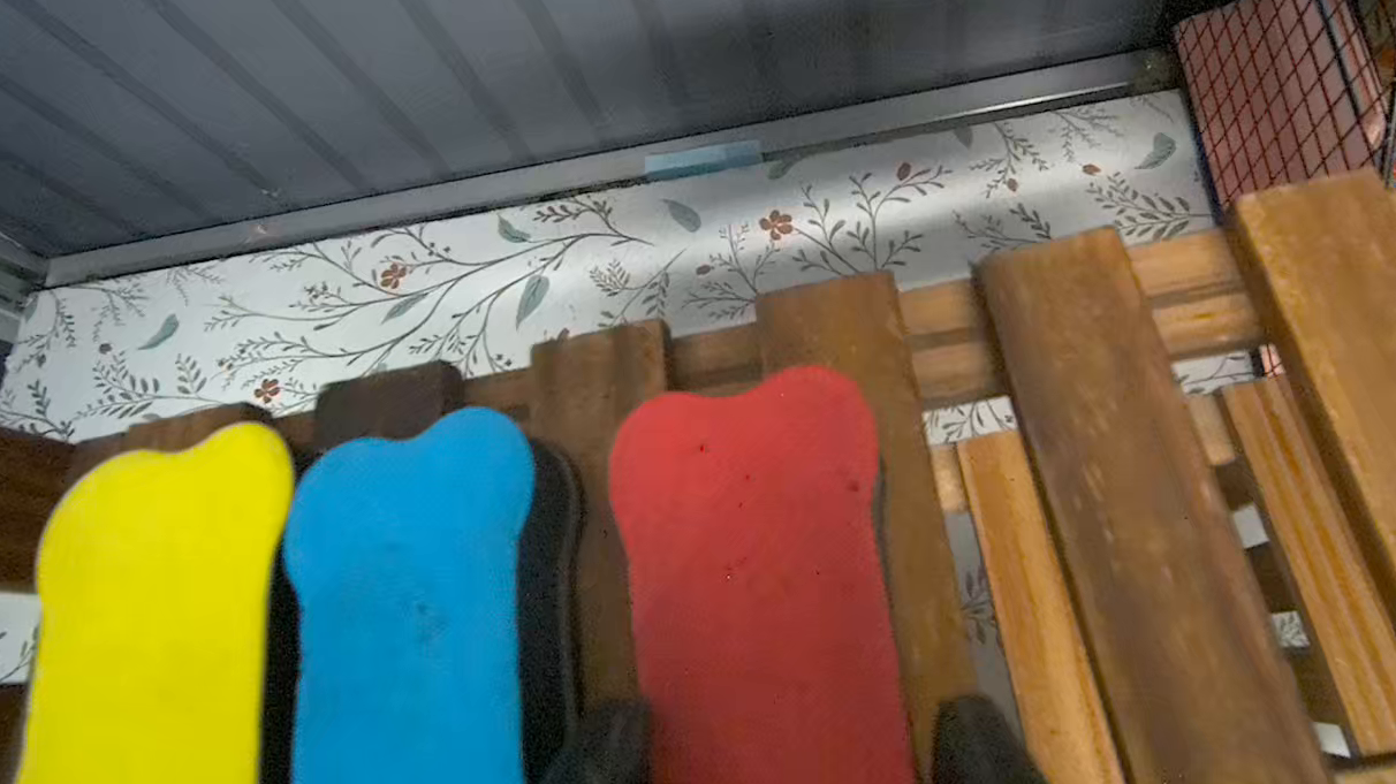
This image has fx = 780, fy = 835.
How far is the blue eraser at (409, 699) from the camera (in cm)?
10.7
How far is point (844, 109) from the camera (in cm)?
47.6
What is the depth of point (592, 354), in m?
0.138
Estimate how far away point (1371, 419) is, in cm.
11.7
